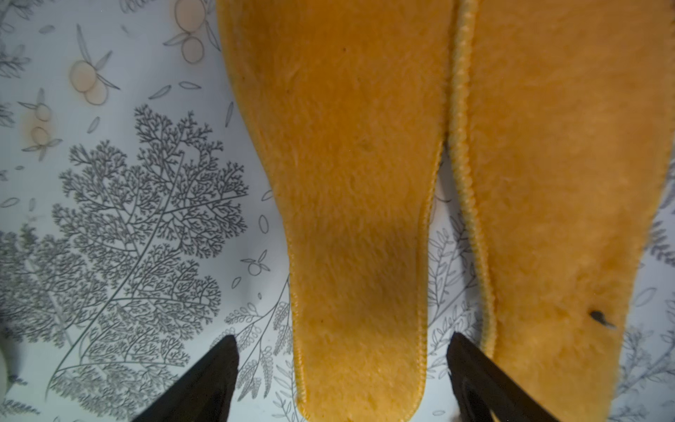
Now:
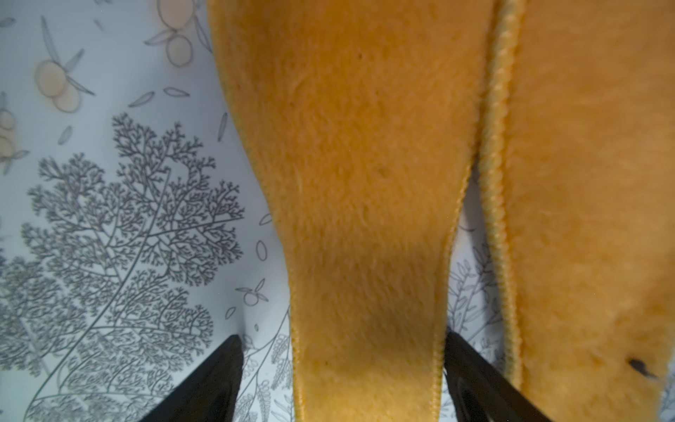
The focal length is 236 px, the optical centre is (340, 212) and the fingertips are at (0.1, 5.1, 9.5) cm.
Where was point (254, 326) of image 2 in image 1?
[257, 295]
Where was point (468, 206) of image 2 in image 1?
[442, 179]
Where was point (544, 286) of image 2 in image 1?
[510, 245]
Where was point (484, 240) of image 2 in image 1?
[459, 208]
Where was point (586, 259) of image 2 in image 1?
[544, 219]
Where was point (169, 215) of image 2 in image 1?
[183, 194]
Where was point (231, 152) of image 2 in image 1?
[237, 136]
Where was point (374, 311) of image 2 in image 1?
[362, 272]
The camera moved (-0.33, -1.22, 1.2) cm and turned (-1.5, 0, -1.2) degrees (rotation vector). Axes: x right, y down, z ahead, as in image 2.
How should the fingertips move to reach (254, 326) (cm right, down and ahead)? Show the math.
In image 1: (257, 295)
Lens distortion: small
With the camera's turn undone = (257, 295) rotated by (1.5, 0, 1.2) degrees = (256, 286)
Parallax in y = 286 − 326 = -40 px
Pixels from centre = 286 − 212 = 74 px
Depth = (focal length × move down − pixels from centre × move ahead) / parallax = (236 × (-1.22) − 74 × 1.2) / (-40) = (-287.92 − 88.8) / (-40) = -376.72 / (-40) = 9.4 cm
Right of the camera ≈ -3.4 cm
Down from the camera ≈ 4.3 cm
From the fingertips = (right, down, depth) − fingertips = (-3.4, 4.3, 9.4) − (0.1, 5.1, 9.5) = (-3.5, -0.8, -0.1) cm
Between the fingers? maybe
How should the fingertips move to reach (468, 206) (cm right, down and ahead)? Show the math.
In image 1: (442, 179)
Lens distortion: small
With the camera's turn undone = (442, 179) rotated by (1.5, 0, 1.2) degrees = (443, 175)
Parallax in y = 175 − 206 = -31 px
Pixels from centre = 175 − 212 = -37 px
Depth = (focal length × move down − pixels from centre × move ahead) / parallax = (236 × (-1.22) − (-37) × 1.2) / (-31) = (-287.92 − (-44.4)) / (-31) = -243.52 / (-31) = 7.9 cm
Right of the camera = (x − centre x) × depth / focal length = (468 − 340) × 7.9 / 236 = 4.3 cm
Down from the camera = (y − centre y) × depth / focal length = (206 − 212) × 7.9 / 236 = -0.2 cm
From the fingertips = (right, down, depth) − fingertips = (4.3, -0.2, 7.9) − (0.1, 5.1, 9.5) = (4.2, -5.3, -1.6) cm
Between the fingers? no
